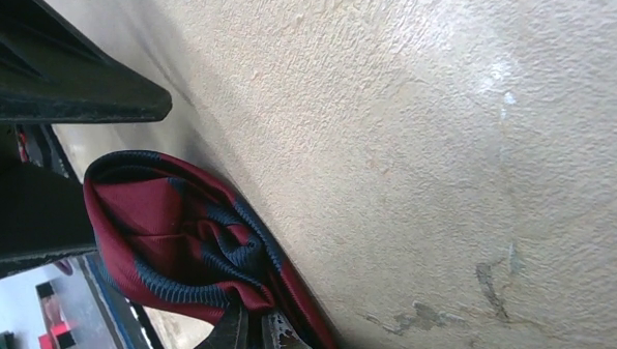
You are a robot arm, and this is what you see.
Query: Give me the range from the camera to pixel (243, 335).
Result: I'd say 4.5 in.
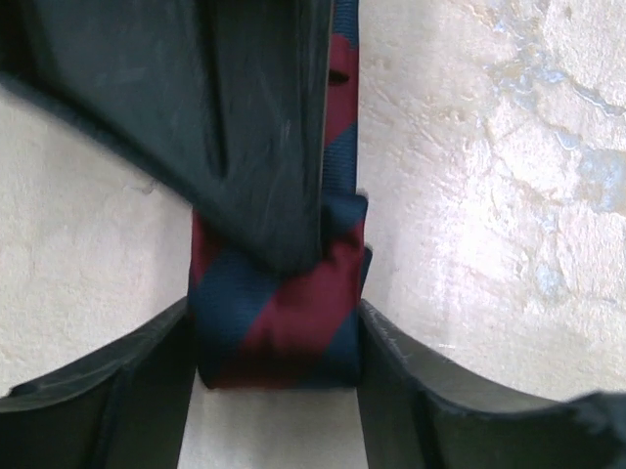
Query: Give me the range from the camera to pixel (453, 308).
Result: I'd say 6.2 in.
